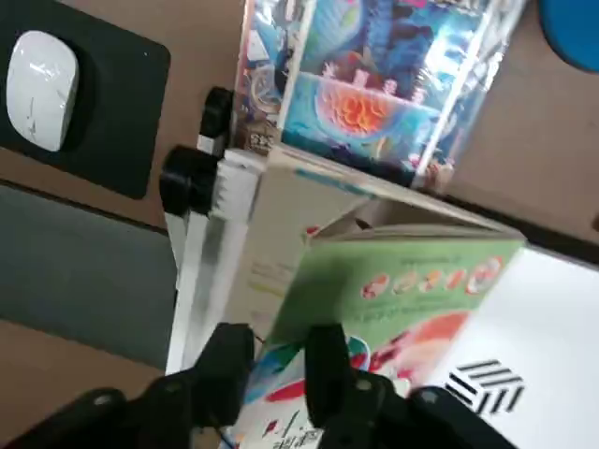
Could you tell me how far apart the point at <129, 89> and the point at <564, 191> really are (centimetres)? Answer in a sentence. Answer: The distance from the point at <129, 89> to the point at <564, 191> is 42.3 centimetres.
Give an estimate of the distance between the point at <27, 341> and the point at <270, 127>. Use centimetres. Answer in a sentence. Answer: The direct distance between the point at <27, 341> and the point at <270, 127> works out to 47.6 centimetres.
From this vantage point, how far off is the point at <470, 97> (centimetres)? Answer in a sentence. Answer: The range from the camera to the point at <470, 97> is 30.5 centimetres.
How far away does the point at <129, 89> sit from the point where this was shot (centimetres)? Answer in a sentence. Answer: The distance from the camera to the point at <129, 89> is 34.7 centimetres.
